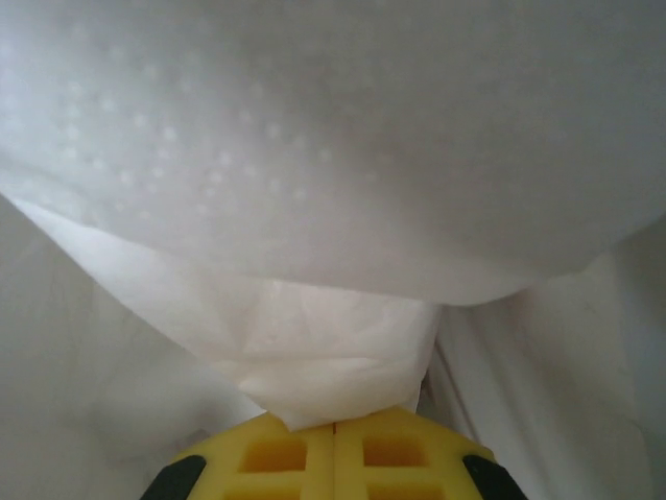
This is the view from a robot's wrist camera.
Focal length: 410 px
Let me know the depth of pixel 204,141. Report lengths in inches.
1.9
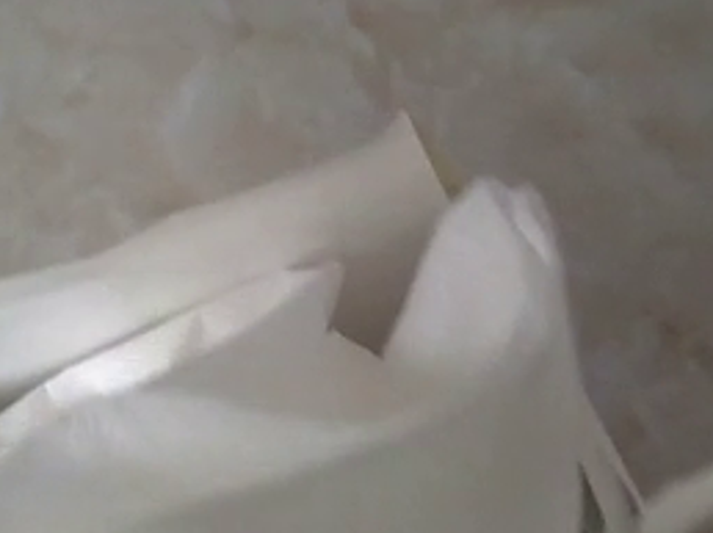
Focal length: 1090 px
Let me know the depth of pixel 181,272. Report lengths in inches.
6.2
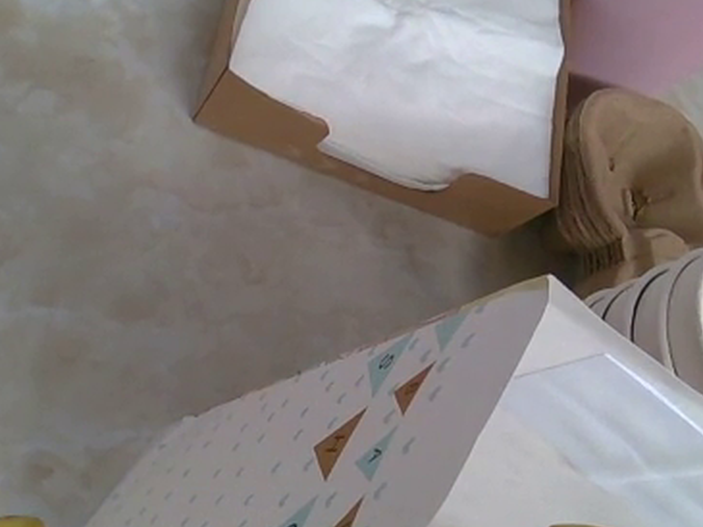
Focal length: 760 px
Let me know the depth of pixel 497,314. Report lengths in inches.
5.9
